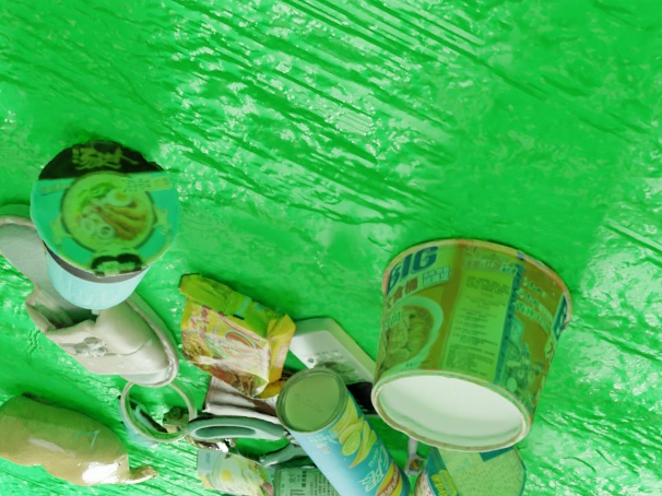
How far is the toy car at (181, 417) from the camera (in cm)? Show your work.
Endpoints: (161, 437), (231, 445)
Real span ≈ 8.1 cm
Span in the image = √((231 - 161)² + (445 - 437)²) = 70 px
Focal length ≈ 1000 px
Distance from the camera = focal length · real span / span in the image = 1000 · 8.1 / 70 = 115.7 cm
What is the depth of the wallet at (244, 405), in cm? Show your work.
Endpoints: (205, 399), (286, 431)
Real span ≈ 9.0 cm
Span in the image = √((286 - 205)² + (431 - 399)²) = 87 px
Distance from the camera = focal length · real span / span in the image = 1000 · 9.0 / 87 = 103.4 cm
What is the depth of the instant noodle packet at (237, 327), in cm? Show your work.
Endpoints: (178, 287), (290, 342)
Real span ≈ 11.3 cm
Span in the image = √((290 - 178)² + (342 - 287)²) = 125 px
Distance from the camera = focal length · real span / span in the image = 1000 · 11.3 / 125 = 90.4 cm
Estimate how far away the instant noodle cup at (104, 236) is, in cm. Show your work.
Endpoints: (104, 140), (104, 310)
Real span ≈ 13.5 cm
Span in the image = 310 - 140 = 170 px
Distance from the camera = focal length · real span / span in the image = 1000 · 13.5 / 170 = 79.4 cm
